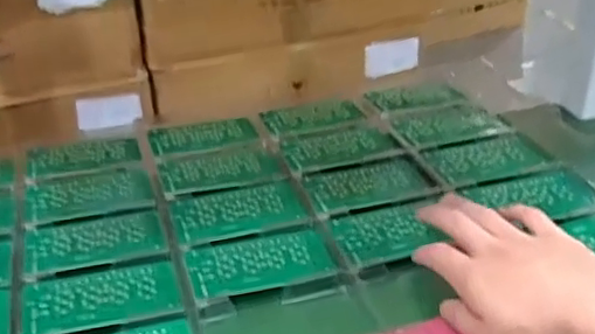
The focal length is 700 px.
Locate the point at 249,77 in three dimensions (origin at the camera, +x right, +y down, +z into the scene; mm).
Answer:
(-83, -155, 1215)

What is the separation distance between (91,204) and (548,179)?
394 millimetres

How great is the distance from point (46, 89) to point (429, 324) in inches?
31.10

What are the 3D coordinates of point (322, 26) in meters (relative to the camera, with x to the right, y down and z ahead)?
(0.042, -0.242, 1.202)

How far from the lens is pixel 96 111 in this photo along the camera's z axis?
3.664ft

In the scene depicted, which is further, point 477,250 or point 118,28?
point 118,28

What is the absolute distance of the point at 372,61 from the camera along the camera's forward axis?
1.30 meters

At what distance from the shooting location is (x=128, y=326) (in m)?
0.47

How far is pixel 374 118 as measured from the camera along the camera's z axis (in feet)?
2.34

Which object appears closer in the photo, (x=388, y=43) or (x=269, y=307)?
(x=269, y=307)

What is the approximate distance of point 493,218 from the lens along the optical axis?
48.0 cm

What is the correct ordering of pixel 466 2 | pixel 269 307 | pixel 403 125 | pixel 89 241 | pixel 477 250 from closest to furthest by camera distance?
pixel 477 250
pixel 269 307
pixel 89 241
pixel 403 125
pixel 466 2

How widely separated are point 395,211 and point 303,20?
2.244 ft

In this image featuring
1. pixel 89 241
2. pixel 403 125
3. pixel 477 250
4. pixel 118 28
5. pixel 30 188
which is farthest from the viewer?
pixel 118 28

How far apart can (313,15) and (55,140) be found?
47.1 cm

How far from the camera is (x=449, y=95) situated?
0.76 metres

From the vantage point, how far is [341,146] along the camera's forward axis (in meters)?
0.67

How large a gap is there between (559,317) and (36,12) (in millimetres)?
877

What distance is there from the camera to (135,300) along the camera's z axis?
0.49 meters

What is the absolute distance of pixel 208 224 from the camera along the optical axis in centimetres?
56.6

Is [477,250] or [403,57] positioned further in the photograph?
[403,57]

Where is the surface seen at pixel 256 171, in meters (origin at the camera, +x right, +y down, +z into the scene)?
(-0.037, 0.004, 0.635)

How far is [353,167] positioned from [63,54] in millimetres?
609
